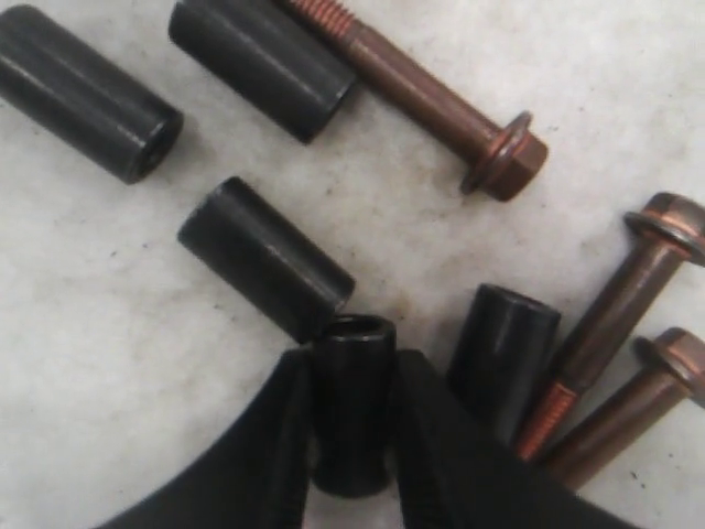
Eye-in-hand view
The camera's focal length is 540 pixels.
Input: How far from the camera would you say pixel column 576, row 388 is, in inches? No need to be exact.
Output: around 5 in
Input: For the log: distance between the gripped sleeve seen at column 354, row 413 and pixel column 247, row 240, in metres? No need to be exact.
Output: around 0.04 m
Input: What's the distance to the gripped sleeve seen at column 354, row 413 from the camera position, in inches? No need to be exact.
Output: around 4 in
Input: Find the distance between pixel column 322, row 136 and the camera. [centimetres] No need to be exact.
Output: around 11 cm
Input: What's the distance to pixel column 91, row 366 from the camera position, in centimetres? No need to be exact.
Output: around 12 cm
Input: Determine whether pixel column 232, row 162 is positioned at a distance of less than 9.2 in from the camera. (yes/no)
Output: yes
